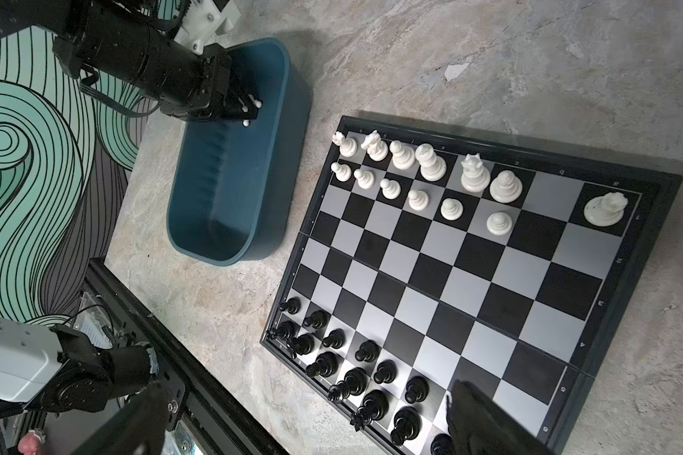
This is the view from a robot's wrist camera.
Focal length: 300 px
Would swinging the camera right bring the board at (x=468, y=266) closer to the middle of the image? yes
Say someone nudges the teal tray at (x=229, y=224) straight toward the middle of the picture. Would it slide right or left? right
